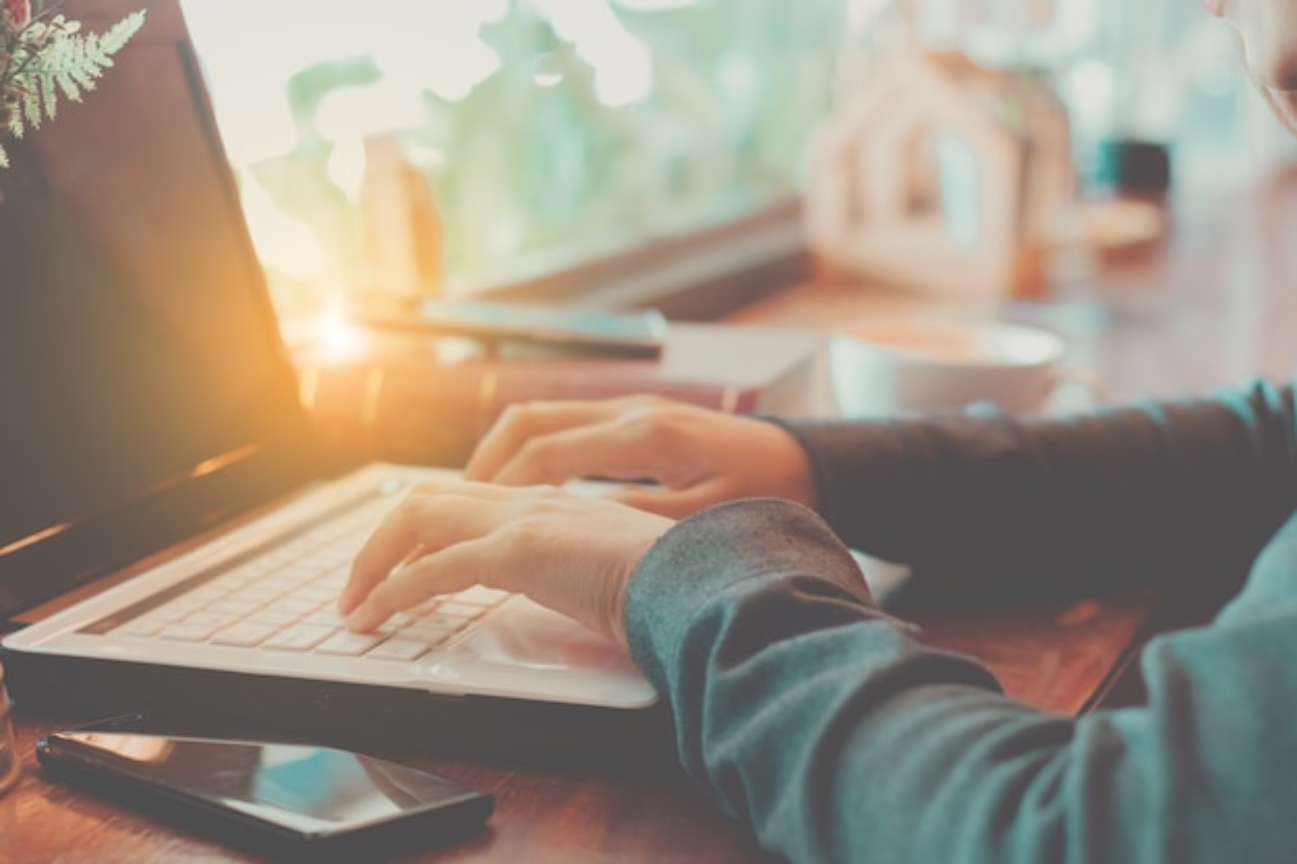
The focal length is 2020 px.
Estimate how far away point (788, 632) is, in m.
0.64
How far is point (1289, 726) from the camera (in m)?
0.56
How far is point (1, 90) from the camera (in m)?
0.66
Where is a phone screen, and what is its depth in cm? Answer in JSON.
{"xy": [274, 784], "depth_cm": 63.8}
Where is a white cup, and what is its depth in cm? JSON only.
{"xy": [941, 365], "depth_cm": 92.5}
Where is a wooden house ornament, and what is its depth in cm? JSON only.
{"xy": [941, 177], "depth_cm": 156.9}
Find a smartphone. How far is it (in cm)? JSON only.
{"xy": [529, 324], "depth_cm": 95.0}
